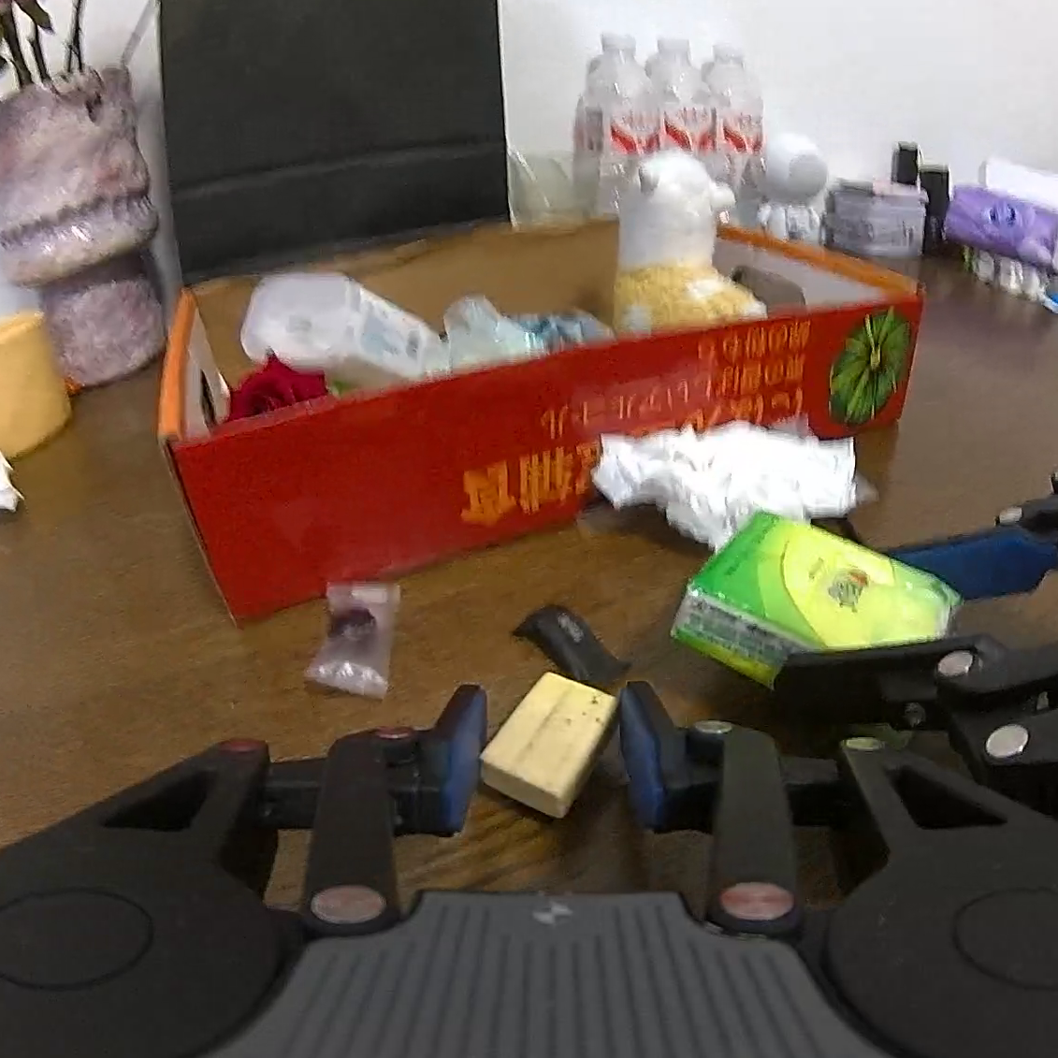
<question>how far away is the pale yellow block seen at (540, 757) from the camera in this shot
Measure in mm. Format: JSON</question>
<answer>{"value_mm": 158}</answer>
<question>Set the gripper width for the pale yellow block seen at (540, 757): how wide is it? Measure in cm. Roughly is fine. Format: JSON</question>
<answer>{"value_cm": 2}</answer>
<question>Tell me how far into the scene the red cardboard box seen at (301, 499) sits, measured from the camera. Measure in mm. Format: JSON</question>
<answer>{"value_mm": 209}</answer>
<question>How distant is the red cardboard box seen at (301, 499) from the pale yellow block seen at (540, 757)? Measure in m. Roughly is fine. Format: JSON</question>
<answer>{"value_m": 0.11}</answer>
